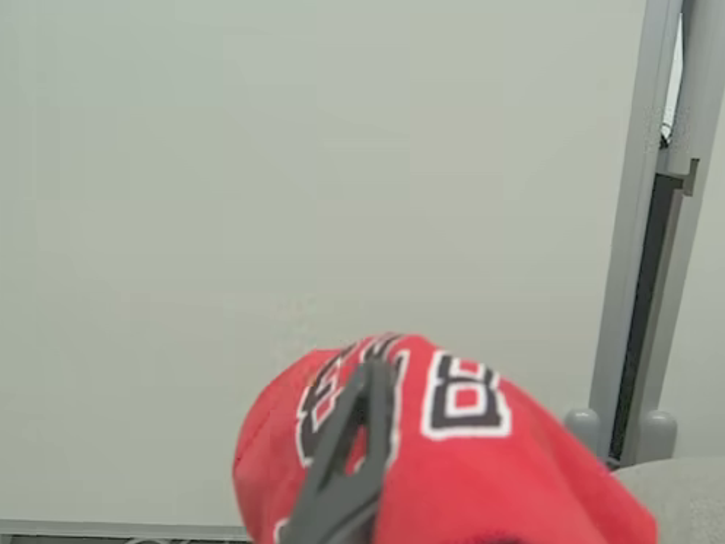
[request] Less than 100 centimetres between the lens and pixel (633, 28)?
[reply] Yes
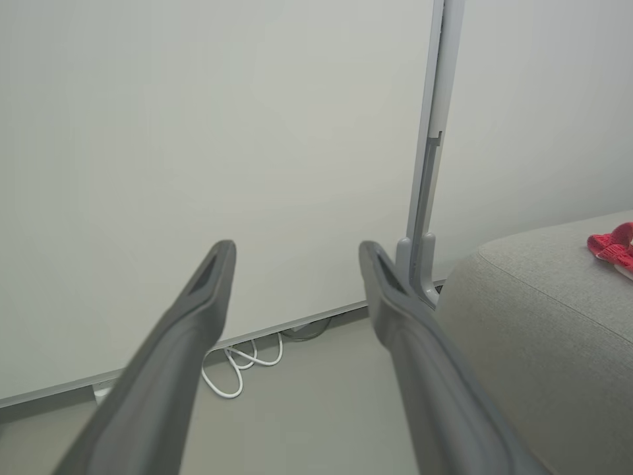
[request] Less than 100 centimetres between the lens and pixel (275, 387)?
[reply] Yes
